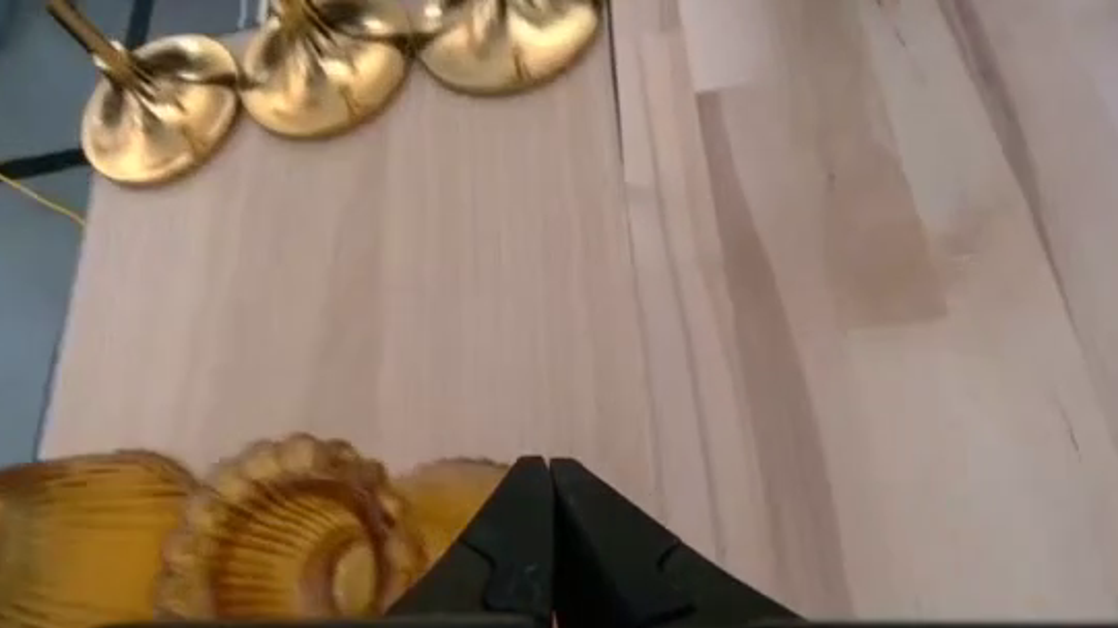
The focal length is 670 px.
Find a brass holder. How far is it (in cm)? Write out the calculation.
Location: (160, 112)
Edges: (110, 177), (145, 46)
Apparent size = sqrt((145 - 110)^2 + (177 - 46)^2) = 136 px
True size: about 5.1 cm
Distance from the camera = focal length * true size / apparent size = 670 * 5.1 / 136 = 25.1 cm
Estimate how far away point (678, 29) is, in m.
0.397
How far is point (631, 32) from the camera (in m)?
0.405
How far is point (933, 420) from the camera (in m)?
0.292
